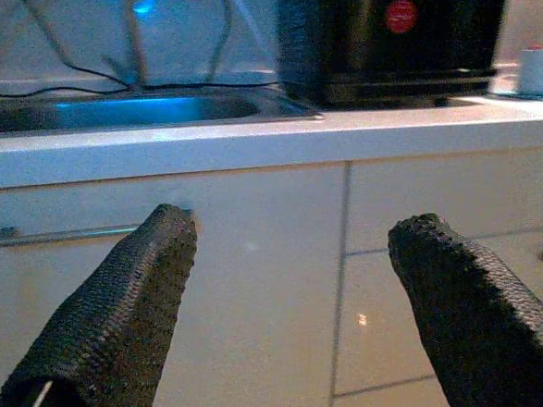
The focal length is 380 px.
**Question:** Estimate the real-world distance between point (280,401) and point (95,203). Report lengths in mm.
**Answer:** 381

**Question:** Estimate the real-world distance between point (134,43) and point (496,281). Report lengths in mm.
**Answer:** 838

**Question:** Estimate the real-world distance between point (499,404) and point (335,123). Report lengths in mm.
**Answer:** 379

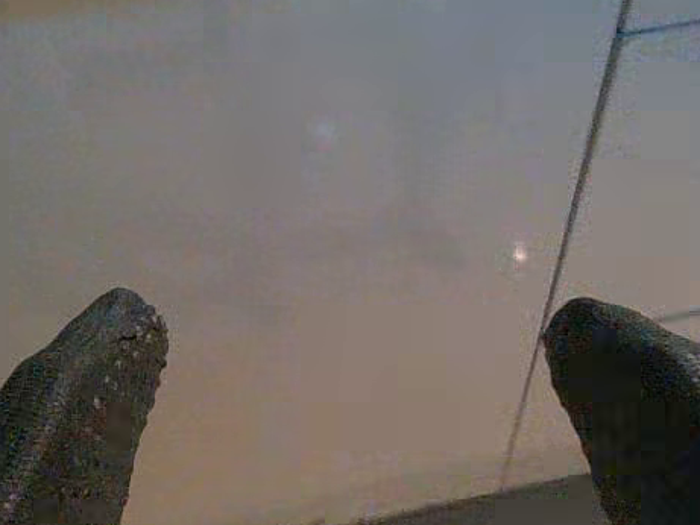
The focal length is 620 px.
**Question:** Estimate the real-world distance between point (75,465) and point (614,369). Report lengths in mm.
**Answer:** 71

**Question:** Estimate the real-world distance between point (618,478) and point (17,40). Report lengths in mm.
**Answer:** 281

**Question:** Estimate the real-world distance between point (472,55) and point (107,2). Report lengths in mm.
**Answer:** 176

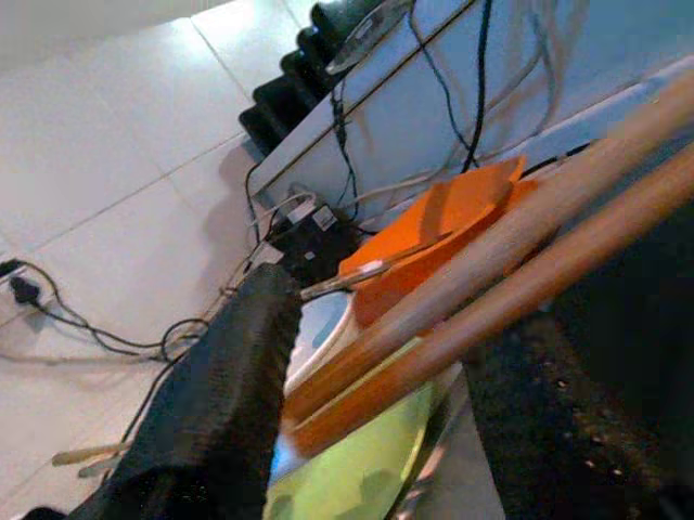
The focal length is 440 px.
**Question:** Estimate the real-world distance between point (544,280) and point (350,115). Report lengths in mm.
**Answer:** 568

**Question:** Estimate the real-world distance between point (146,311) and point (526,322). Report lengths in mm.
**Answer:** 764

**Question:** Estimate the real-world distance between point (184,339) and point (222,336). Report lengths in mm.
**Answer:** 735

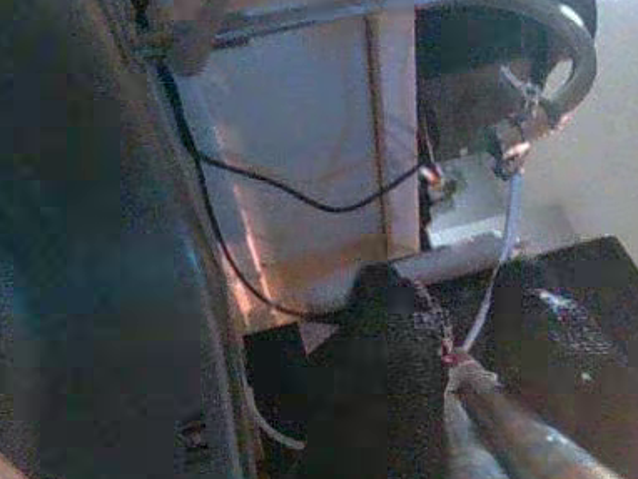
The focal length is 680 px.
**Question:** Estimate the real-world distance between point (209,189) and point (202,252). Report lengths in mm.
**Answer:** 97

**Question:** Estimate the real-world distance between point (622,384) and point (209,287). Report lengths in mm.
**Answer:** 555

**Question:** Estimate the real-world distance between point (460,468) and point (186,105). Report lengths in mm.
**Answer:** 580

